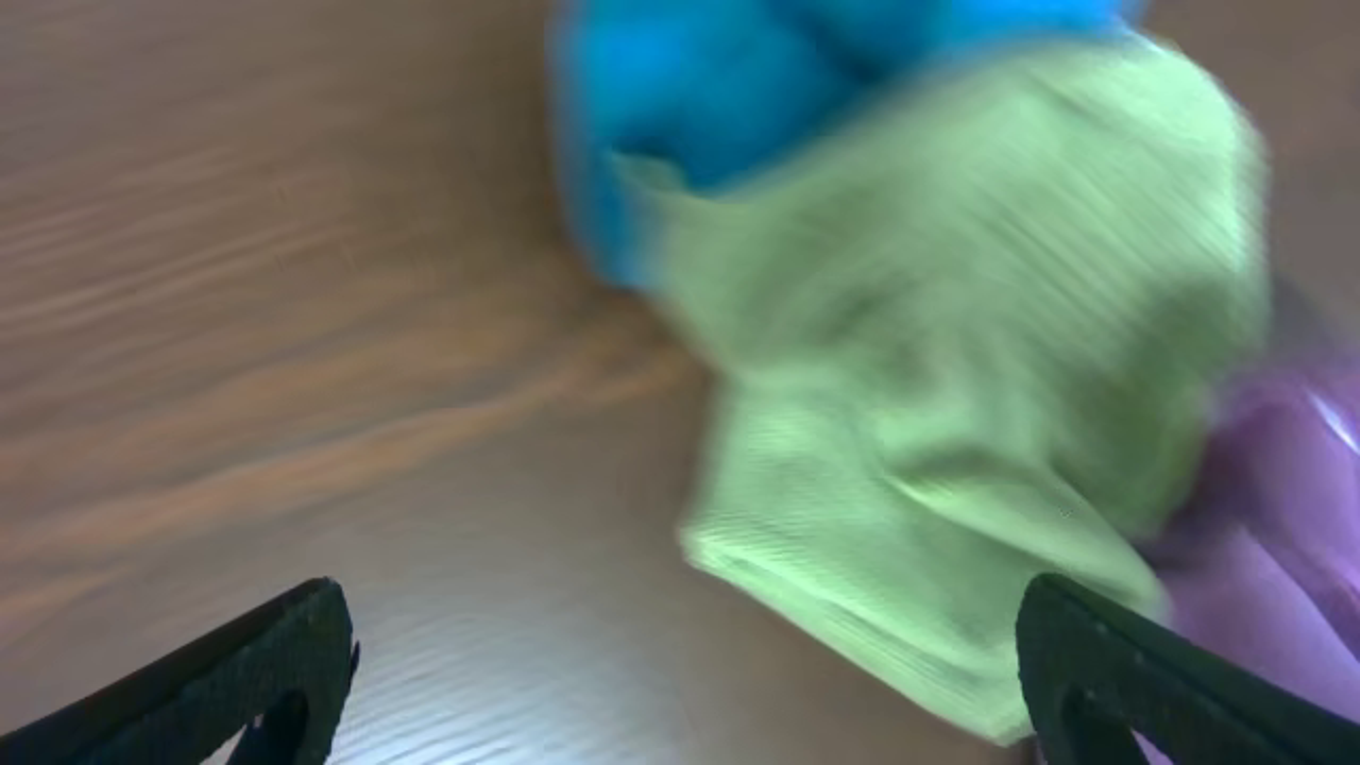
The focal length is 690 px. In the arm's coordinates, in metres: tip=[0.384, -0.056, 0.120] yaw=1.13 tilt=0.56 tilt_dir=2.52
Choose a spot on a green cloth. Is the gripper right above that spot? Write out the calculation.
Green cloth: pixel (965, 298)
Spot straight below the gripper: (630, 537)
Gap right in the image ≈ 0.100 m
Gap up in the image ≈ 0.074 m
Image right, in the arm's axes = (cos(yaw), sin(yaw)) = (cos(1.13), sin(1.13)) = (0.427, 0.904)
Image up, in the arm's axes = (-sin(yaw), cos(yaw)) = (-0.904, 0.427)
Move = gap right × image right + gap up × image up = 0.100 × (0.427, 0.904) + 0.074 × (-0.904, 0.427) = (-0.024, 0.122) m
New position = tip + move = (0.384, -0.056) + (-0.024, 0.122) = (0.360, 0.066) m
Length of the move = √((-0.024)² + 0.122²) = 0.124 m
Lined up (within 0.02 m)? 0.124 ≥ 0.02, so no
